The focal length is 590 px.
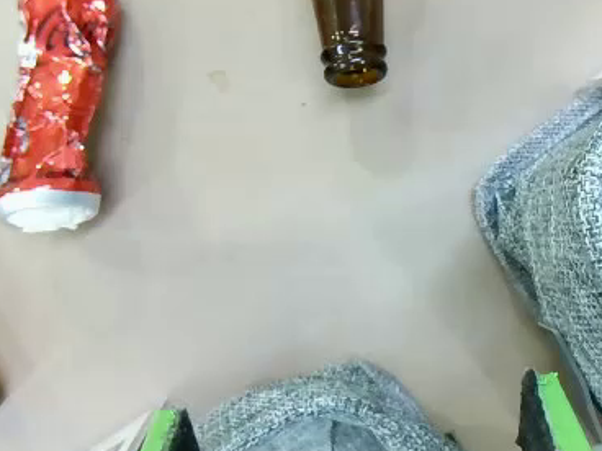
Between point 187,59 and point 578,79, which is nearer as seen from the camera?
point 578,79

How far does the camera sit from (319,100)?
26.3 centimetres

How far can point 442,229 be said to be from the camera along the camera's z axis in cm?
24.5

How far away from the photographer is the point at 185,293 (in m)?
0.264

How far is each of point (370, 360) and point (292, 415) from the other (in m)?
0.076

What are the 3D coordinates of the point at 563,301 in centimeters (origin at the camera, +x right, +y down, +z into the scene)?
(7.4, 2.1, 15.4)

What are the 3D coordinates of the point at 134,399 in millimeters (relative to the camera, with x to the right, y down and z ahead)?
(-79, 81, 263)

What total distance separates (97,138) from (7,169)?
5.4 cm

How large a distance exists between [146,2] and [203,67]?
5.5 centimetres

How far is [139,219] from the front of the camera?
0.897 feet

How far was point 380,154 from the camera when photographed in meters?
0.255

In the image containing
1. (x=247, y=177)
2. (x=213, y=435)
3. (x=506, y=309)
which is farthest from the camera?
(x=247, y=177)

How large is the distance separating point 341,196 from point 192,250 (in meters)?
0.071

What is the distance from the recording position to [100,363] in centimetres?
26.9

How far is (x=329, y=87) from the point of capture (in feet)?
0.863

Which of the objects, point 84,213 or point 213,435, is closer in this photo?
point 213,435

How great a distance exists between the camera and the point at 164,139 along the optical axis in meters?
0.276
